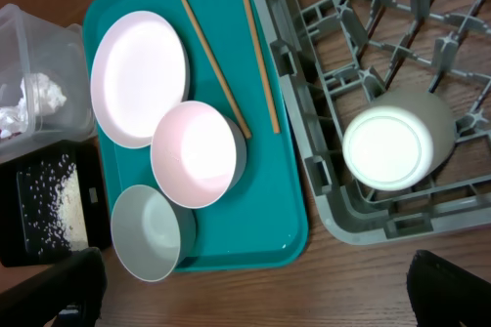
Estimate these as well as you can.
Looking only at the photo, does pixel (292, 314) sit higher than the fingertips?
no

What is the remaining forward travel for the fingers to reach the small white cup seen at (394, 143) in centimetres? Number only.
11.3

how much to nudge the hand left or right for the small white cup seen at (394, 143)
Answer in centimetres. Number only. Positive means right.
8.7

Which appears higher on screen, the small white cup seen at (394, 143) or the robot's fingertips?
the small white cup seen at (394, 143)

